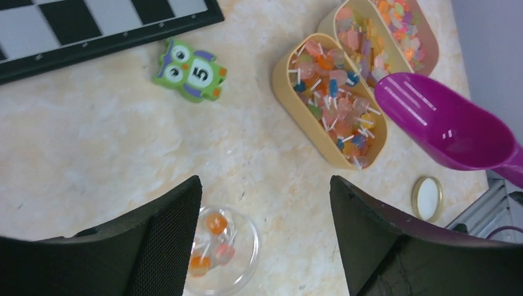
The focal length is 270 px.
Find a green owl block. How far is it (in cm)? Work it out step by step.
Position in the image: (191, 74)
Edge pixels: (159, 60), (219, 85)
Size in the image = √((219 − 159)² + (85 − 60)²) = 65 px
Real size ≈ 6.4 cm
Distance = focal length × real size / size in the image = 270 × 6.4 / 65 = 26.6 cm
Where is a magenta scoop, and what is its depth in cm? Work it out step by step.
Position in the image: (465, 138)
Edge pixels: (435, 160), (470, 101)
Size in the image = √((470 − 435)² + (160 − 101)²) = 69 px
Real size ≈ 6.2 cm
Distance = focal length × real size / size in the image = 270 × 6.2 / 69 = 24.3 cm
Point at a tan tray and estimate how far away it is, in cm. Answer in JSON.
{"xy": [287, 97], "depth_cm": 32.3}
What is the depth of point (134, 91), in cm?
26.8
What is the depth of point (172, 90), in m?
0.28
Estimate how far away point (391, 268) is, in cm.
7.8
